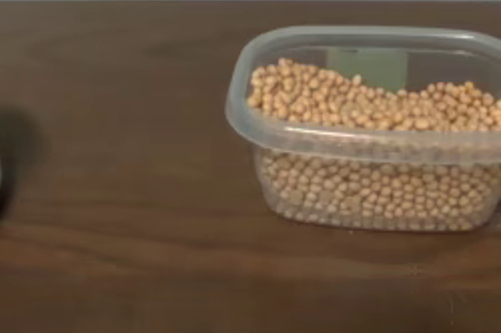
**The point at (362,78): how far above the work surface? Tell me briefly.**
Measured up from the work surface, the point at (362,78) is at 4.7 cm.

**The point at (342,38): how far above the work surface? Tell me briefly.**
The point at (342,38) is 6.9 cm above the work surface.

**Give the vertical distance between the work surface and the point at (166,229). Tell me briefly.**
Measured up from the work surface, the point at (166,229) is at 0.0 cm.

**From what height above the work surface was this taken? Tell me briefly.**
The camera is 24.4 cm above the work surface.

